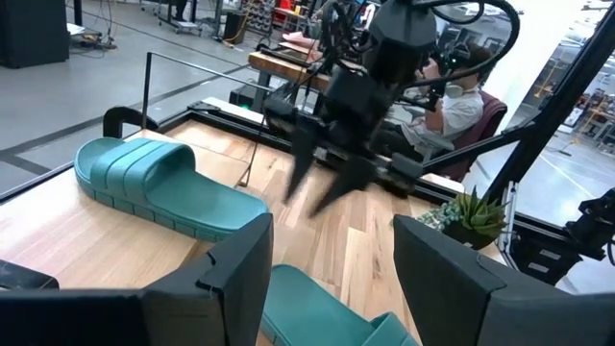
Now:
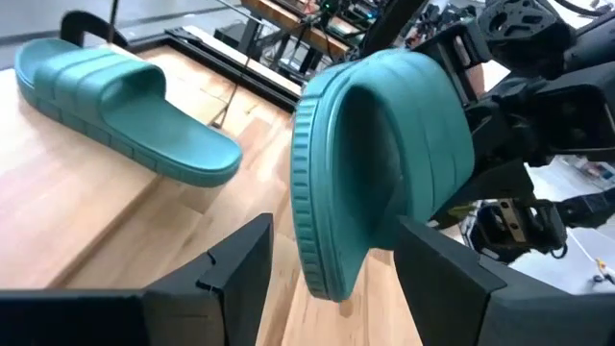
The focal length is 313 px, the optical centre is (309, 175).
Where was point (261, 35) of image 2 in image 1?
[273, 89]
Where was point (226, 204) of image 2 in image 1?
hidden
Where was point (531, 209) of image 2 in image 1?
moved
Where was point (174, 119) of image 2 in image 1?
[205, 188]
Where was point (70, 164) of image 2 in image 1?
[124, 243]
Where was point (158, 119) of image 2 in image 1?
[191, 190]
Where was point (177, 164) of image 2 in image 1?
[212, 229]
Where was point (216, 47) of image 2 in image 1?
[233, 112]
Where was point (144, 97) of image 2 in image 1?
[178, 172]
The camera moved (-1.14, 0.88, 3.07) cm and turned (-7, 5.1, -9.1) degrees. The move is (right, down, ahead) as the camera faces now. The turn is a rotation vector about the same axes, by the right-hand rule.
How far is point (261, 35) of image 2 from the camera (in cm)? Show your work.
Match in image 1: (273, 89)
Lens distortion: small
With the camera's turn undone = (273, 89) rotated by (7, -5.1, 9.1) degrees = (260, 38)
Parallax in y = 38 - 35 = 3 px, too small to triangulate
Depth by eye: about 187.9 cm
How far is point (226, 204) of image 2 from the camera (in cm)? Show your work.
Match in image 1: hidden, so can't triangulate
Depth by eye: about 41.1 cm
